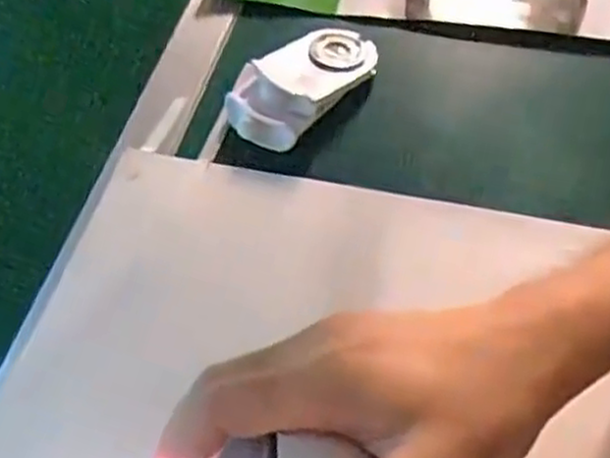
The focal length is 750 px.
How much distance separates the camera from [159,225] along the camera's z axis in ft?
1.601

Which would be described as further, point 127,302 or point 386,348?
point 127,302

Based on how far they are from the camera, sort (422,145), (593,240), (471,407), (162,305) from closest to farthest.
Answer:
1. (471,407)
2. (593,240)
3. (162,305)
4. (422,145)

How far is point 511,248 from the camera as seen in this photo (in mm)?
432

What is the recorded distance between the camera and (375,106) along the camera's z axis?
1.752 ft

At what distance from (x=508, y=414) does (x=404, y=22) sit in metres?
0.363

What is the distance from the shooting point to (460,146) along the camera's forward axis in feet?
1.779

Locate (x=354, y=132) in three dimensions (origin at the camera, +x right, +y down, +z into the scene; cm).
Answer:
(3.6, -7.0, 54.5)

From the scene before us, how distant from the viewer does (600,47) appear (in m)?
0.507

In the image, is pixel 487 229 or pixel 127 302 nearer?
pixel 487 229

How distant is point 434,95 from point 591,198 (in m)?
0.140

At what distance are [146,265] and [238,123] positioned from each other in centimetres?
10.9

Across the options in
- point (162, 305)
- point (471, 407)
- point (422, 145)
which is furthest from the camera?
point (422, 145)

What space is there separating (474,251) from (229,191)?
15.8 cm

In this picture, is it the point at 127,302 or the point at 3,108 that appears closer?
the point at 127,302

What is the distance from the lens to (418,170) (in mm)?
555

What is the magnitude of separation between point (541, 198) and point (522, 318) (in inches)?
12.00

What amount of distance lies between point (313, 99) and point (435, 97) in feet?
0.332

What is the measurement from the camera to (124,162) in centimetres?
49.5

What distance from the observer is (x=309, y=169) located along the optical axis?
558 mm

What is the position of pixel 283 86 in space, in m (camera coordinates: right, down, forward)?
(-0.014, -0.091, 0.481)

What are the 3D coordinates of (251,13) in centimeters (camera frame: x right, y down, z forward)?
(-4.0, -16.3, 56.8)

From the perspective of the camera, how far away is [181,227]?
48.5 centimetres
